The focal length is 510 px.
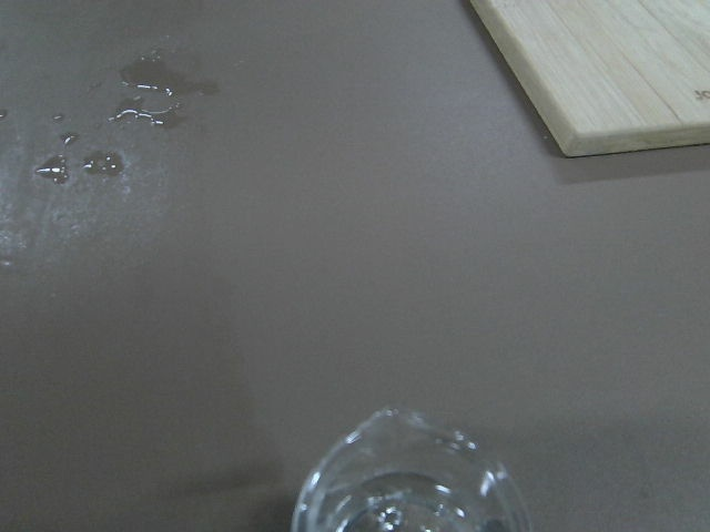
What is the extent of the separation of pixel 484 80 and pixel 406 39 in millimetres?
67

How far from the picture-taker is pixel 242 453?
0.613ft

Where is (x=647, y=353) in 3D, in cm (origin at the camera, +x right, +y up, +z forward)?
(12.2, -3.7, 21.5)

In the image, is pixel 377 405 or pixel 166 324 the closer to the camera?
pixel 377 405

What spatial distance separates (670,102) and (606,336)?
160 mm

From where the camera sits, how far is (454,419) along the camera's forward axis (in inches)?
7.70

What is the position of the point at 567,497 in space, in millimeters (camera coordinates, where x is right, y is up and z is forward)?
(74, -82, 180)

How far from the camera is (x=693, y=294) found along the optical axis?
233mm

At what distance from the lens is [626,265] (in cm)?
24.3

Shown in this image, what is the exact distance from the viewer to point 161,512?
174 millimetres

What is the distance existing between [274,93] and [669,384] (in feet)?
0.856

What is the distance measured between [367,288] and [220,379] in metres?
0.074

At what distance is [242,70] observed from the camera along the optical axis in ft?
1.094

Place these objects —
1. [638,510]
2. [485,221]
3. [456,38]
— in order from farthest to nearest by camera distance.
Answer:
[456,38] > [485,221] > [638,510]

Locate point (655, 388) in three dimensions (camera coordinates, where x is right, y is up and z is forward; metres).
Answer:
(0.120, -0.050, 0.205)

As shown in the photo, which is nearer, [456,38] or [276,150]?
[276,150]

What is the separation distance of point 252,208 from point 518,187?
0.460 ft

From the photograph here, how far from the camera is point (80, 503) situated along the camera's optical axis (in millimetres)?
175

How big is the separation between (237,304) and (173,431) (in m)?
0.059

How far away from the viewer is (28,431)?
0.190m

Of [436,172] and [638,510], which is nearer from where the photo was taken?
[638,510]

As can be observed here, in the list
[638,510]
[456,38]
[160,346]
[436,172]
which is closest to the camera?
[638,510]

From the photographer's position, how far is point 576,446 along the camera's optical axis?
191 millimetres
